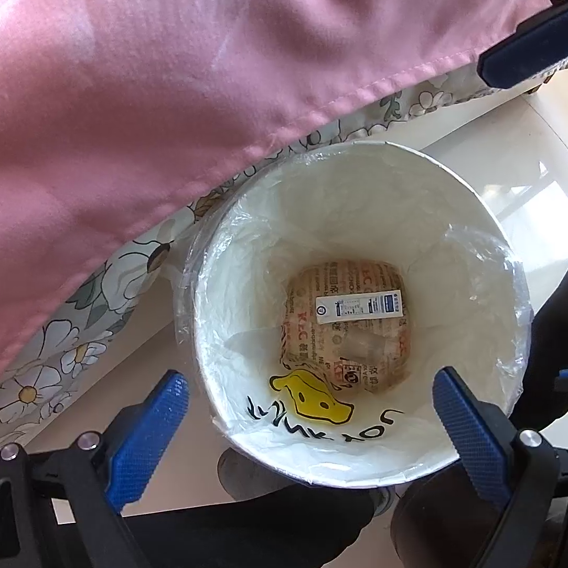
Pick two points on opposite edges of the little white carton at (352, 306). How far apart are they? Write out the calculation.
Real size ≈ 12.1 cm
Edge pixels: (315, 310), (402, 303)
Apparent size = √((402 - 315)² + (310 - 303)²) = 87 px
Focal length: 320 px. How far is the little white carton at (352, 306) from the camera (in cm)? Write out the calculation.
Distance = focal length × real size / apparent size = 320 × 12.1 / 87 = 44.5 cm
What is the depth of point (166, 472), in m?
0.487
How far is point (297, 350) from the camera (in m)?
0.475
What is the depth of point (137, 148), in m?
0.075
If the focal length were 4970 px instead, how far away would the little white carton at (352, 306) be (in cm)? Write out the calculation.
Distance = focal length × real size / apparent size = 4970 × 12.1 / 87 = 691.2 cm
